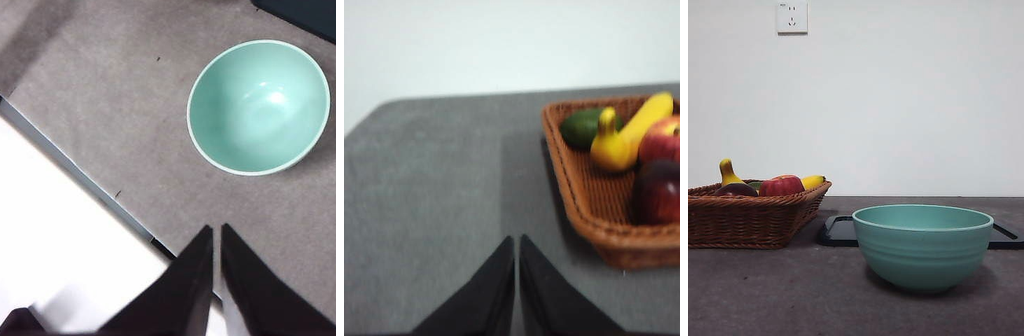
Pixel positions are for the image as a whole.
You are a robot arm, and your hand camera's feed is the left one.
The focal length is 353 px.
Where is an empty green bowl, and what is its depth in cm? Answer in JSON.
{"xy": [258, 108], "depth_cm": 34.0}
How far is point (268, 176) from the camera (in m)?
0.33
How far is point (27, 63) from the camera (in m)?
0.47
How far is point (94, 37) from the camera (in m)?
0.45
